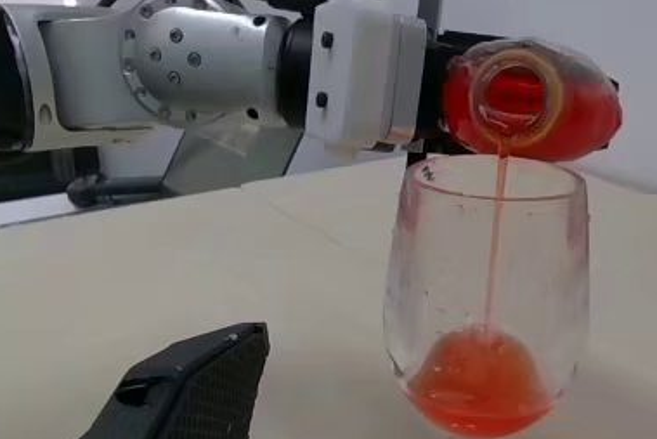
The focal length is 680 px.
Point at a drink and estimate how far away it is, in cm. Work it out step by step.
Position in the image: (479, 386)
Edges: (423, 413), (531, 357)
Size in pixels = sqrt((531 - 423)**2 + (413 - 357)**2) = 122 px
Actual size ~ 4.2 cm
Distance from the camera = focal length * actual size / size in pixels = 680 * 4.2 / 122 = 23.4 cm
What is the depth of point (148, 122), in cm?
29.5
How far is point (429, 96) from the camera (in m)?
0.270
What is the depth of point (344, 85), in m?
0.228
